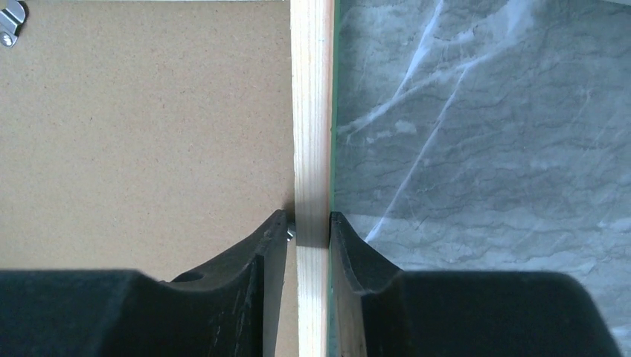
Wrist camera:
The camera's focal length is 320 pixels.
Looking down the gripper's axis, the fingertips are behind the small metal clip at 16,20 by 2.5 inches.
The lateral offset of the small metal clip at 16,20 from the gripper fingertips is 5.2 inches left.
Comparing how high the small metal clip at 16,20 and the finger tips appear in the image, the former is higher.
